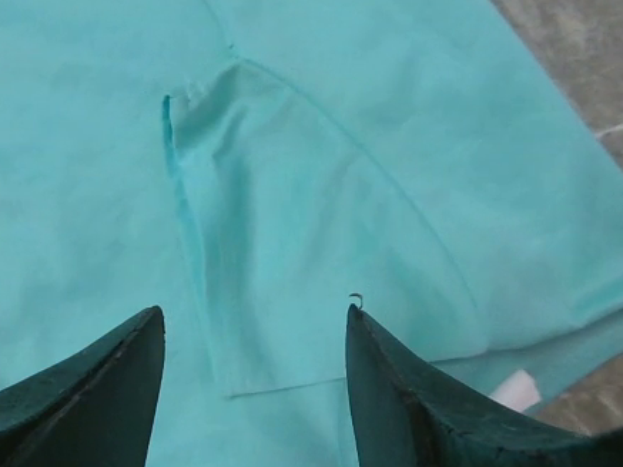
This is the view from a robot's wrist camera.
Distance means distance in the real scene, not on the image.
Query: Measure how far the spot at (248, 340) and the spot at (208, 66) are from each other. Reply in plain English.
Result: The spot at (208, 66) lies at a distance from the spot at (248, 340) of about 14.1 centimetres.
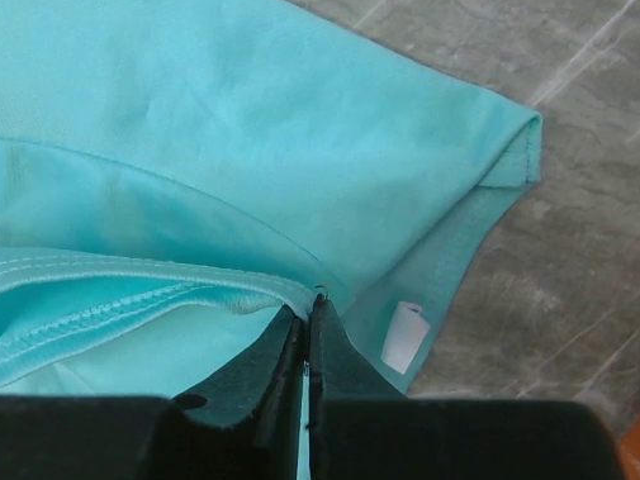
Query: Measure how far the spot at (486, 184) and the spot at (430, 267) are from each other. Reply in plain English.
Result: The spot at (430, 267) lies at a distance from the spot at (486, 184) of about 4.3 centimetres.
